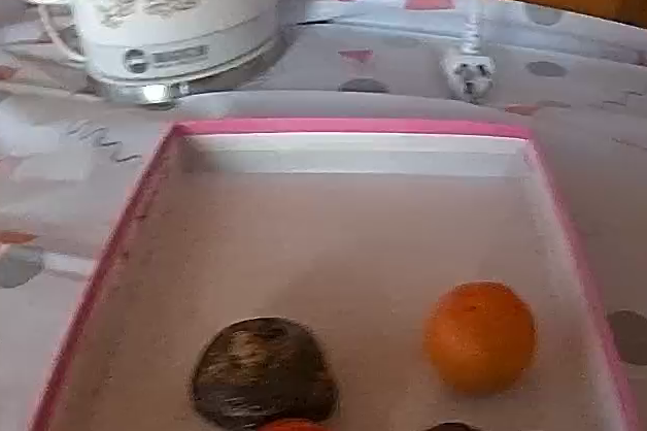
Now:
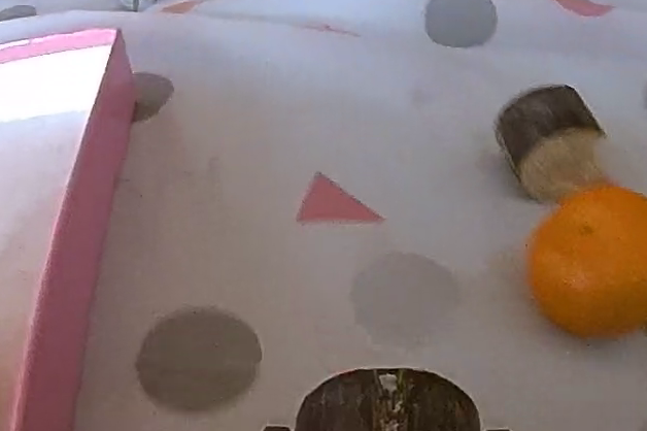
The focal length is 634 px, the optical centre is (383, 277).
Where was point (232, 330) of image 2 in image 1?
[646, 325]
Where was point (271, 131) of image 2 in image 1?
[619, 211]
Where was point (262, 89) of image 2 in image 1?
[602, 182]
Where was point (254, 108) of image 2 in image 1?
[603, 195]
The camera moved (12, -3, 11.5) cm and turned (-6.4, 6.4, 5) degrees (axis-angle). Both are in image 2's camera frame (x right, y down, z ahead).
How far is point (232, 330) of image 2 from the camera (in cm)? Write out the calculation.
Match in image 1: (646, 325)
Lens distortion: too large to triangulate
Estimated depth ≈ 15.3 cm
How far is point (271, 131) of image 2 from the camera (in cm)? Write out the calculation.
Match in image 1: (619, 211)
Lens distortion: too large to triangulate
Estimated depth ≈ 20.5 cm
